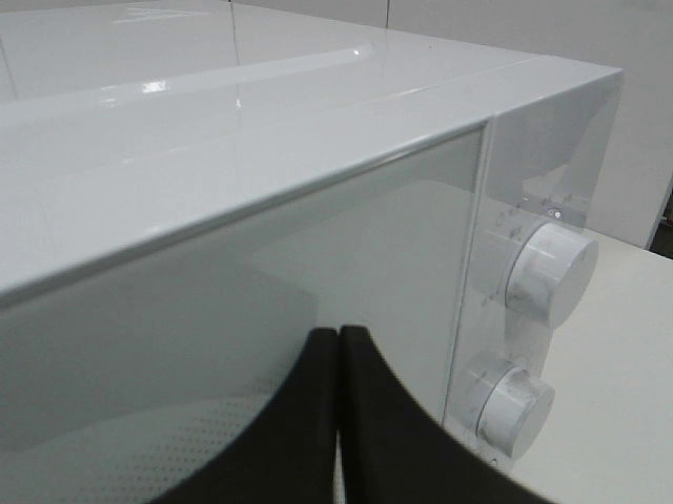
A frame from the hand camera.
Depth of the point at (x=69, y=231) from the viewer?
The point at (x=69, y=231) lies at roughly 8.0 cm from the camera.

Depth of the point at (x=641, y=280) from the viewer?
The point at (x=641, y=280) lies at roughly 50.3 cm from the camera.

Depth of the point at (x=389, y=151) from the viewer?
The point at (x=389, y=151) lies at roughly 11.5 cm from the camera.

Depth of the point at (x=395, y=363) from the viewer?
The point at (x=395, y=363) lies at roughly 15.0 cm from the camera.

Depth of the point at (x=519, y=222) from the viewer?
The point at (x=519, y=222) lies at roughly 17.6 cm from the camera.

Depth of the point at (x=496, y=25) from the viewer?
The point at (x=496, y=25) lies at roughly 59.8 cm from the camera.

